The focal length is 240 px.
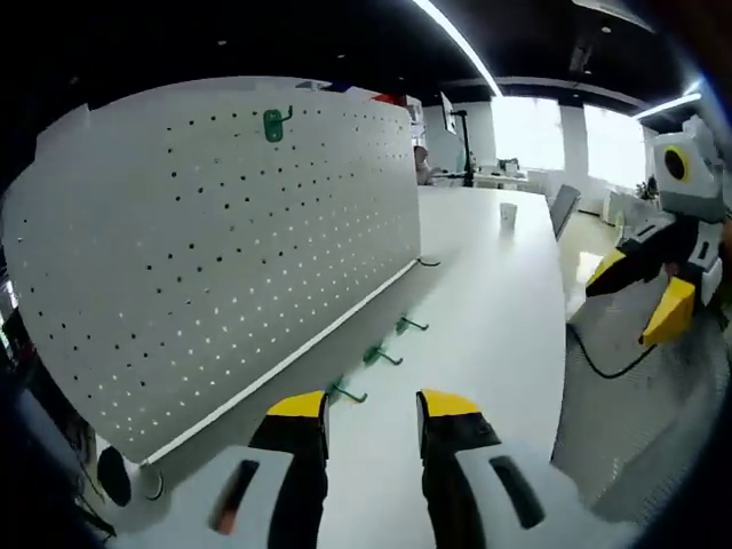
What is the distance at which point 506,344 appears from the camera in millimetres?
296

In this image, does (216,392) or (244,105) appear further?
(216,392)

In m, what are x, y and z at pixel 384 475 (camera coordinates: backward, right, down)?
(-0.171, 0.014, 0.181)

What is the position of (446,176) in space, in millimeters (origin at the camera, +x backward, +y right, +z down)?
(-1951, 684, -919)

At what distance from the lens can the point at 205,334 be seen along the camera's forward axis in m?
0.219

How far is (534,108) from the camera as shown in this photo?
3.455 metres

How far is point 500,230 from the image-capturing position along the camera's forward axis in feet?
2.435

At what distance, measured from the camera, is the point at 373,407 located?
0.246m

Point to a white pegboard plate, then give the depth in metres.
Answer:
(206, 252), 0.209 metres

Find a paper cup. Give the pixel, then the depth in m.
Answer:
[507,213], 0.750 m

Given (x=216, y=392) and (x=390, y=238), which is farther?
(x=390, y=238)

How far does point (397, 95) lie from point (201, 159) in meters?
5.430

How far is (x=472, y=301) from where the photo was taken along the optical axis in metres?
0.404

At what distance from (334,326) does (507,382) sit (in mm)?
273

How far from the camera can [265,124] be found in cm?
22.2

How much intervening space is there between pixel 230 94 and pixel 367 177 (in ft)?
0.854

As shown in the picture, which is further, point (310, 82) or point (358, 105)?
point (310, 82)

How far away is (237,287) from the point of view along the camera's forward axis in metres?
0.246

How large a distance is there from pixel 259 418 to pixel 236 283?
0.165 m
